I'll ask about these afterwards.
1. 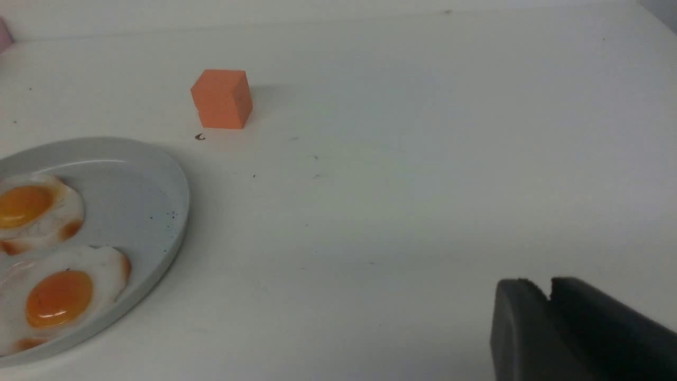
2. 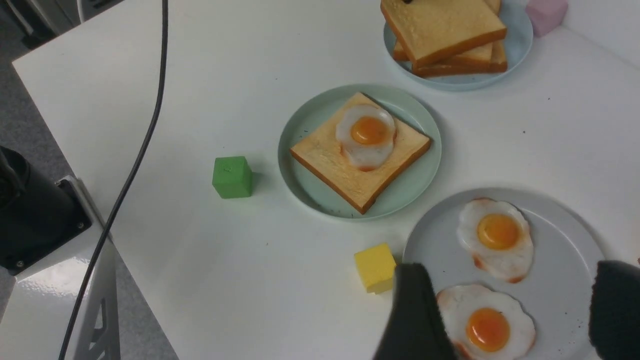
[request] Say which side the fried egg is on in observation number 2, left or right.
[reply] right
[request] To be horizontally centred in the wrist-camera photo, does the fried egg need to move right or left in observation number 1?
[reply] right
